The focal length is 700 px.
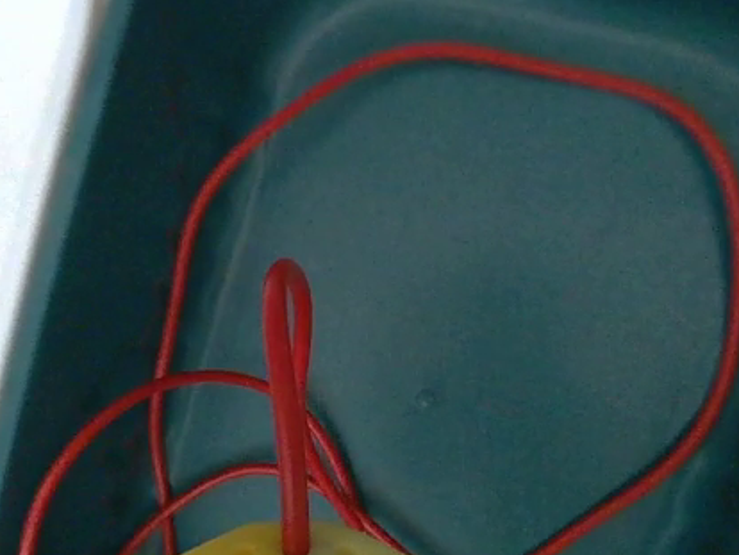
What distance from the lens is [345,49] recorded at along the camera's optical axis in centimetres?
19.2

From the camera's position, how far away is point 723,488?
0.171 m

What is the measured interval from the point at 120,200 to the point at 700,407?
0.146 metres

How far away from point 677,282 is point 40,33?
0.194m

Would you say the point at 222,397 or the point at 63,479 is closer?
the point at 63,479

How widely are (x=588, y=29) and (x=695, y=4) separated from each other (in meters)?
0.023

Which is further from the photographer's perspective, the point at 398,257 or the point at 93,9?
the point at 398,257

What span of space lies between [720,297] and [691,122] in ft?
0.138

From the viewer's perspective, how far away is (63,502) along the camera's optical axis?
16.5cm

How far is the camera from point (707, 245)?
178 mm

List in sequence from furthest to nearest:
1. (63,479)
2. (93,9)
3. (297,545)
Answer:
(63,479) > (93,9) > (297,545)

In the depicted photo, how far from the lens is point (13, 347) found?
5.58 inches

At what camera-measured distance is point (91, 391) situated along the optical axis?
0.165 meters

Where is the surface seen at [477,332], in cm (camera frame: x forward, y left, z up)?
(18.7, -2.8, -1.5)

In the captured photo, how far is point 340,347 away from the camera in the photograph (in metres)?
0.192

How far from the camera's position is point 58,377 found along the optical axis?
5.96 inches

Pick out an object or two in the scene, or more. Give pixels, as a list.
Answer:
- red cable [291, 470]

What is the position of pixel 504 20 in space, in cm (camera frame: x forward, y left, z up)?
(18.5, -3.3, 6.5)
